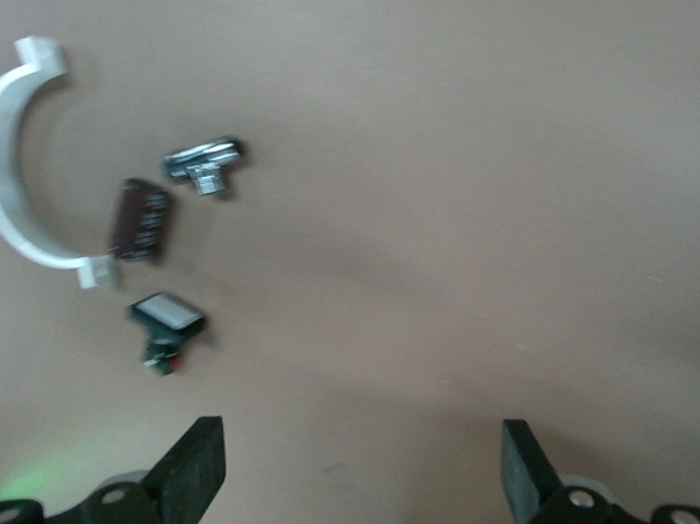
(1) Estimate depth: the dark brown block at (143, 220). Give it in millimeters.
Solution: 361 mm.
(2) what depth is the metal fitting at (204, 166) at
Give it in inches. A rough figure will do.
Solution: 14 in.
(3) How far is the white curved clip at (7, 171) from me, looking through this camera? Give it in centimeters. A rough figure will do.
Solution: 41 cm.
